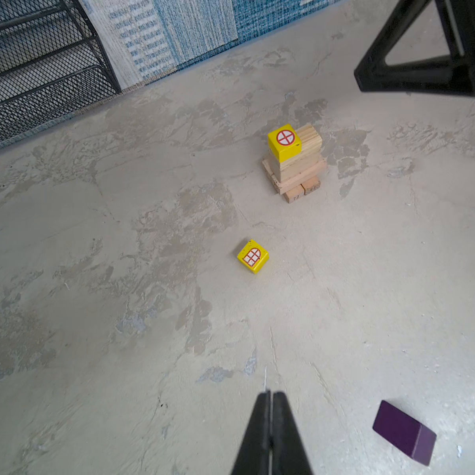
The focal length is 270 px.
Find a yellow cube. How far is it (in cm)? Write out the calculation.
Pixel: (283, 139)
Edges: (271, 150), (297, 136)
Span in pixels = √((297 - 271)² + (150 - 136)²) = 30 px
Actual span ≈ 3.3 cm
Depth = focal length × actual span / span in pixels = 270 × 3.3 / 30 = 29.7 cm
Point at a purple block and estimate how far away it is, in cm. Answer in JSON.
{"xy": [396, 426], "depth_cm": 26.2}
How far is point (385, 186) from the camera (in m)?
0.38
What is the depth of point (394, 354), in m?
0.30
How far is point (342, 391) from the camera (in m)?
0.29
